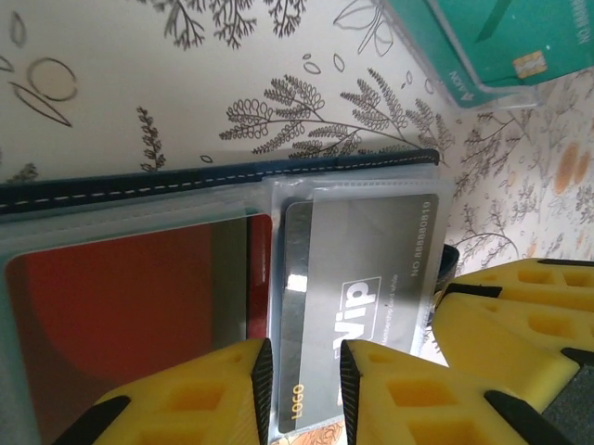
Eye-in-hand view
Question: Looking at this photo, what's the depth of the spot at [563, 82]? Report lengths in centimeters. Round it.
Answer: 22 centimeters

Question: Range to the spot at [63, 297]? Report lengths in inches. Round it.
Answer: 3 inches

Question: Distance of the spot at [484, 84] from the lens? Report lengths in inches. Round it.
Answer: 5 inches

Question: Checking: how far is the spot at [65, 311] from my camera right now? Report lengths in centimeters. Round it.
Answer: 7 centimeters

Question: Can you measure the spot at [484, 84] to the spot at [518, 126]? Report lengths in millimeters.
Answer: 79 millimeters

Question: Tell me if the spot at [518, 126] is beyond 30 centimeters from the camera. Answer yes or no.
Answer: no

